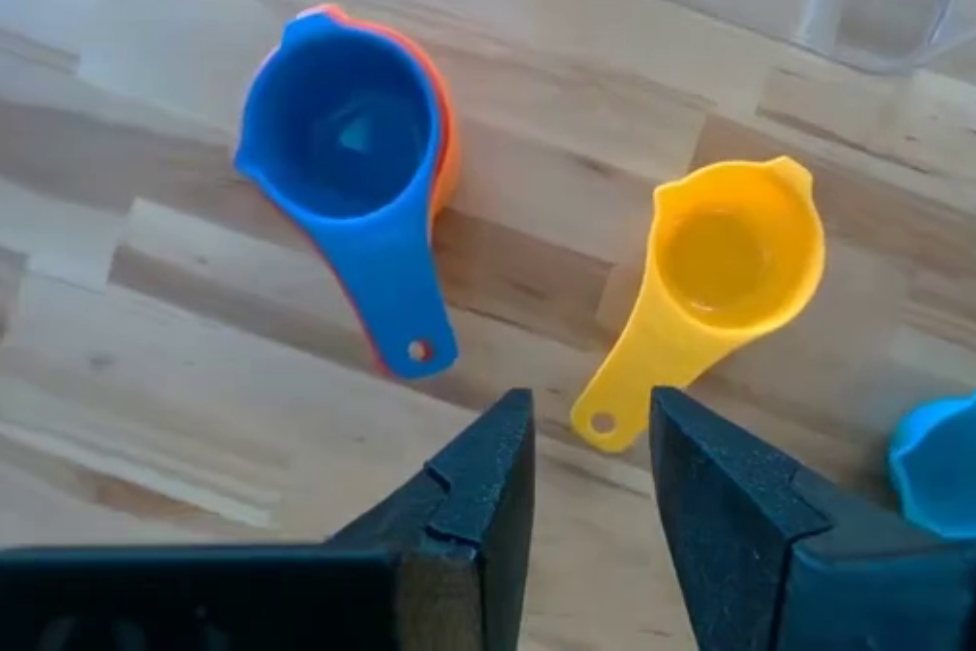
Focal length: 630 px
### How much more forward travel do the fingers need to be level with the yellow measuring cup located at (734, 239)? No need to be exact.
19 cm

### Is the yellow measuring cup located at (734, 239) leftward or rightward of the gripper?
right

